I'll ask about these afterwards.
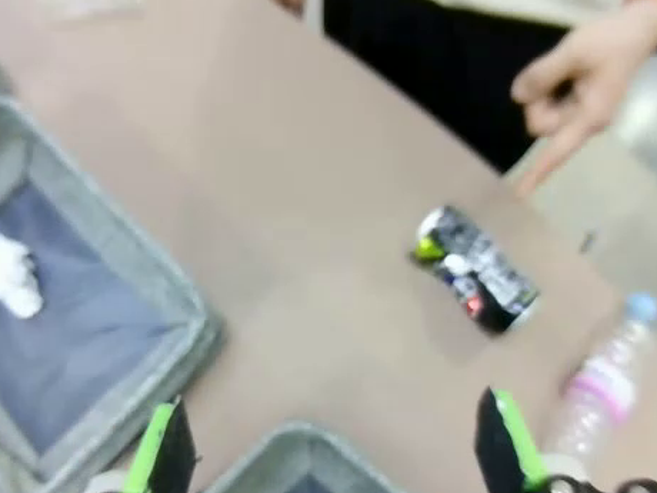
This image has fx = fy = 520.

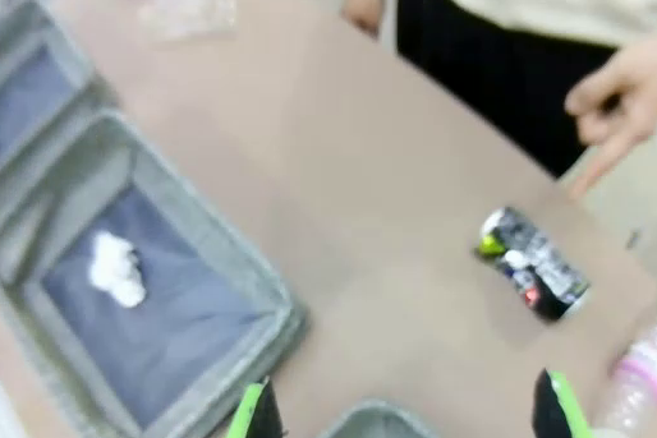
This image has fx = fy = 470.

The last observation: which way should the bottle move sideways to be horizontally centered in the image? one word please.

left

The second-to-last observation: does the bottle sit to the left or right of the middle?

right

